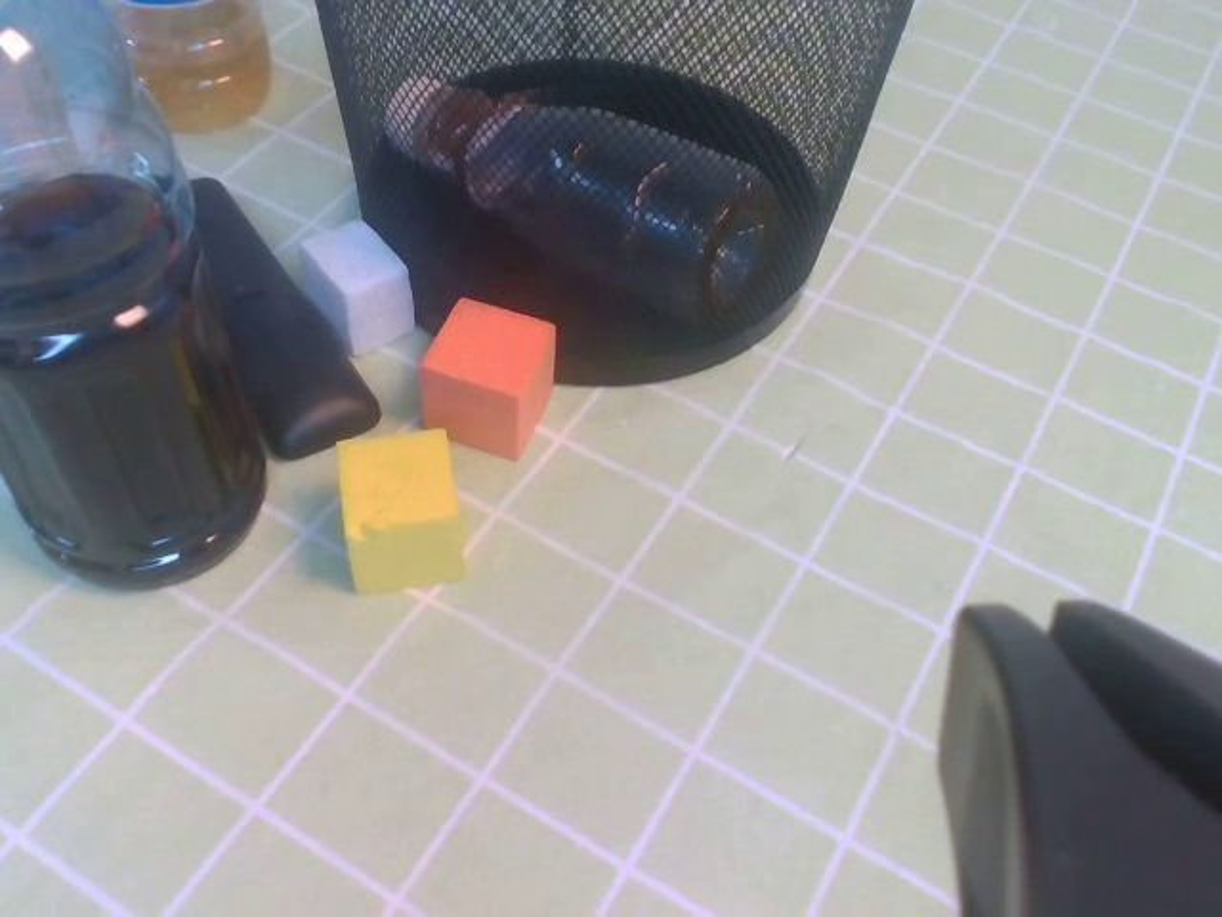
Operator: Cutting a strip off one side of this photo to lose the small bottle located at (201, 52) but keep the orange cube located at (489, 363), which side should I cut, right or left?
Robot: left
Operator: Would a person facing the camera see the small bottle located at (201, 52) to the right of the orange cube located at (489, 363)?
Robot: yes
